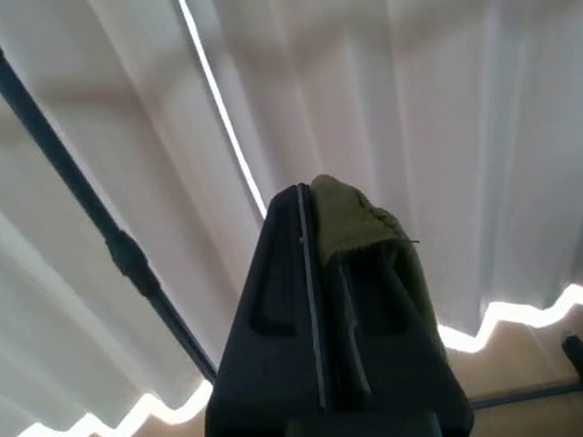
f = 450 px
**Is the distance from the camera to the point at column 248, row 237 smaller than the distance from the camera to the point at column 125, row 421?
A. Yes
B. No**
A

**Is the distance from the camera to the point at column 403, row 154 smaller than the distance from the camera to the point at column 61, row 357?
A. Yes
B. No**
A

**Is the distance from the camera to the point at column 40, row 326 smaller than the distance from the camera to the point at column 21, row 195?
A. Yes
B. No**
B

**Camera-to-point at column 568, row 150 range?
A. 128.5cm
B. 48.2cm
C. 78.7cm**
C

